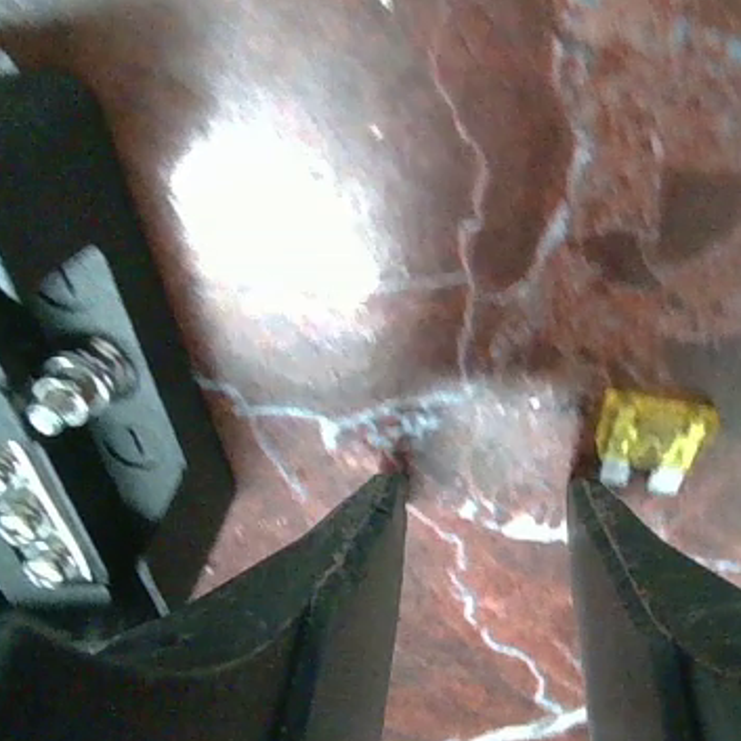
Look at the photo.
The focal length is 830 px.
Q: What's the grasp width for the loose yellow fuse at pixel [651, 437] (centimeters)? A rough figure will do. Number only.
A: 2
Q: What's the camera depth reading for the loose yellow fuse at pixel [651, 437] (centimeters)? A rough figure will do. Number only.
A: 14
